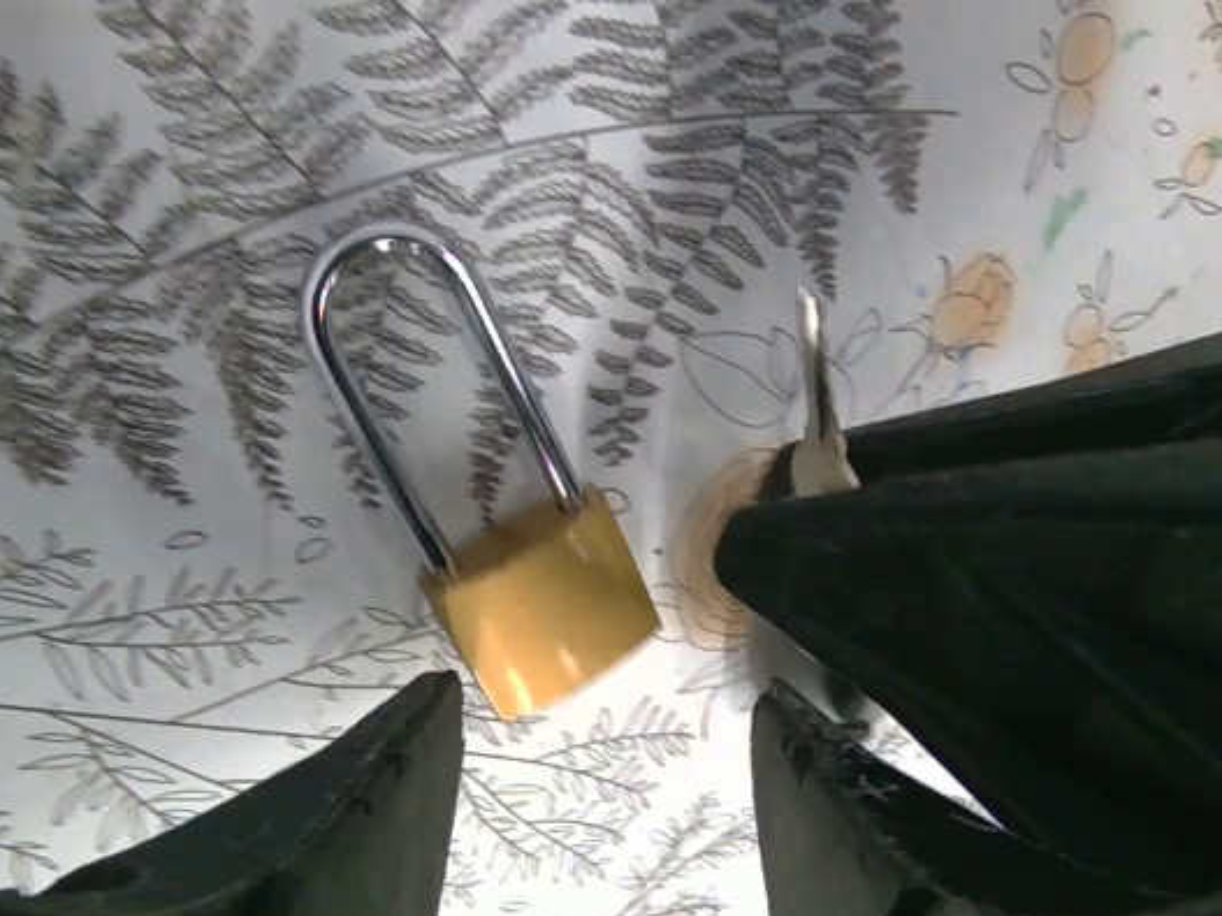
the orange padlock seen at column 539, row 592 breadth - 2.5 cm.
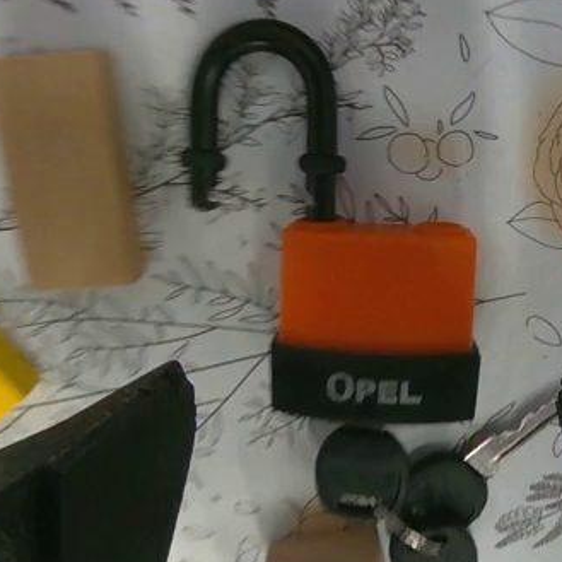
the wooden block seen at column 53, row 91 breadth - 2.5 cm.
